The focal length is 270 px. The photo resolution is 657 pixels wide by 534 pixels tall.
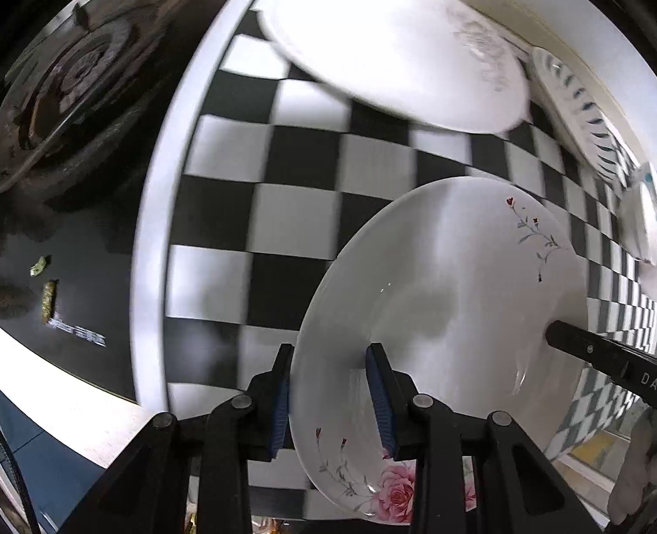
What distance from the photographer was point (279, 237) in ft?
0.384

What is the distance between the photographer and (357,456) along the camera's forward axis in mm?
98

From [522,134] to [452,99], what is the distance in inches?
2.53

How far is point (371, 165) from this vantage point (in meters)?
0.123

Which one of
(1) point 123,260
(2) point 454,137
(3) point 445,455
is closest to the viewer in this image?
(3) point 445,455

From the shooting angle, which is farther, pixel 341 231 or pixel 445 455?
pixel 341 231

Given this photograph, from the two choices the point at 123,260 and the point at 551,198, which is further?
the point at 551,198

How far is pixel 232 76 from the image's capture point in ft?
0.383

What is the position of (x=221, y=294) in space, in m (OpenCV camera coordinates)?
(-0.048, 0.012, 0.113)

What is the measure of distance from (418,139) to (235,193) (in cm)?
9.9

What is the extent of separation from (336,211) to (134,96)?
0.149 meters

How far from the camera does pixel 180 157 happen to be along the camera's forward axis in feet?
0.363

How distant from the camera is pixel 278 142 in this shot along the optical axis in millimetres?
118

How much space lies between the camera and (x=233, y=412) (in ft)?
0.225

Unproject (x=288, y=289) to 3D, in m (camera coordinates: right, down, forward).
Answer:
(-0.018, 0.010, 0.118)

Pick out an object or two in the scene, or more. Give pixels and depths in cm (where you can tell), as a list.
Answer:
- black-and-white checkered cloth (283, 202): 11.7 cm
- plain white plate (393, 55): 13.1 cm
- blue-edged plate (584, 111)
- burner (66, 93)

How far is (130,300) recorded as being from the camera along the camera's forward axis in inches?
4.16

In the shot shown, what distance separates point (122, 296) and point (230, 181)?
8.0 centimetres
